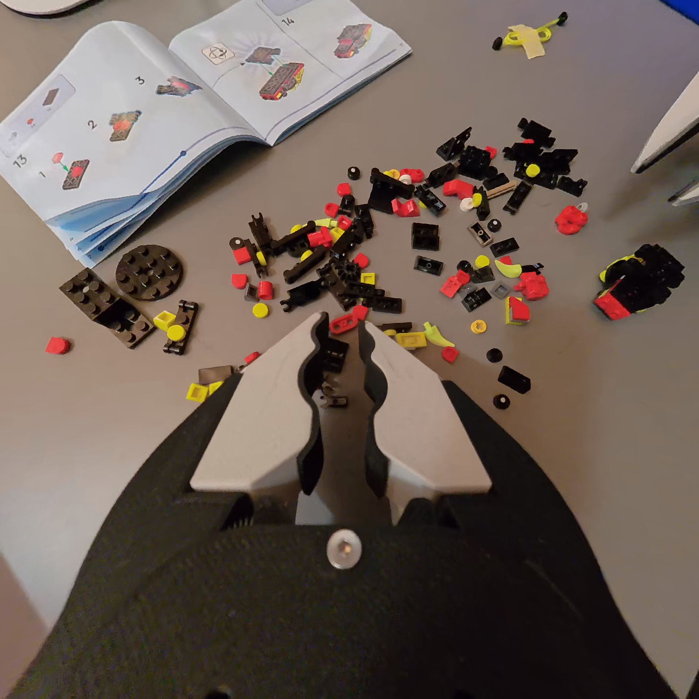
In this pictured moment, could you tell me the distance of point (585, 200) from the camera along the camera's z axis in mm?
198

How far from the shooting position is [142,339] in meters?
0.149

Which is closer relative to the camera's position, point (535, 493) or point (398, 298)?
point (535, 493)

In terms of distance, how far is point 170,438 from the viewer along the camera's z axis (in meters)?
0.074

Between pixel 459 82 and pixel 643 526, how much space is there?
0.301 m

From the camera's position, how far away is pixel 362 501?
142mm

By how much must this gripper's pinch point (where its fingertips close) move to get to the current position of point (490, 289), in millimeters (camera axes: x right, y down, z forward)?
(84, -22, 23)

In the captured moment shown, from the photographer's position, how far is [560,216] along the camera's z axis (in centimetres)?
18.7

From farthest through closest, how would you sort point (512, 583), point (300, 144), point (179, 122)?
point (300, 144)
point (179, 122)
point (512, 583)

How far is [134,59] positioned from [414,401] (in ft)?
0.783

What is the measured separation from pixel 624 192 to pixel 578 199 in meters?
0.037

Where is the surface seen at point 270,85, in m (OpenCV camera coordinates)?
(-0.052, -0.173, 0.193)

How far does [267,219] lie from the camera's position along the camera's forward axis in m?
0.174

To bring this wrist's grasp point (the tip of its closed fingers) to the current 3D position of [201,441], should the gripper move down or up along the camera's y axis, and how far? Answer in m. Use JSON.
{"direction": "down", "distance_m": 0.037}

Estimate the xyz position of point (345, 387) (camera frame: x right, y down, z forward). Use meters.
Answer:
(-0.002, 0.020, 0.154)

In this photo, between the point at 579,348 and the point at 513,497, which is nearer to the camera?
the point at 513,497

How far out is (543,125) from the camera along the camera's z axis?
8.31 inches

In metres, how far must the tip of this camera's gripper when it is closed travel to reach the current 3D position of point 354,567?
0.115

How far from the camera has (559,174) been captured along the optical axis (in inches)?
7.89

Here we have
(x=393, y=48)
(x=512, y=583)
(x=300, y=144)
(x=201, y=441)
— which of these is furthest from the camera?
(x=393, y=48)

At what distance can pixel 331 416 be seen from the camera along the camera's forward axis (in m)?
0.150

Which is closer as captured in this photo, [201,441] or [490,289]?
[201,441]

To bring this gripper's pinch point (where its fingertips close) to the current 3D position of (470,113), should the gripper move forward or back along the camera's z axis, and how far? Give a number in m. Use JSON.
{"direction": "forward", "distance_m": 0.055}

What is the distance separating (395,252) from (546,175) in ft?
0.388

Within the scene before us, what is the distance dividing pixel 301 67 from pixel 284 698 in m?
0.288

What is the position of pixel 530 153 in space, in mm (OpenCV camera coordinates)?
(121, -131, 195)

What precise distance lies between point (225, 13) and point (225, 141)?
0.425 feet
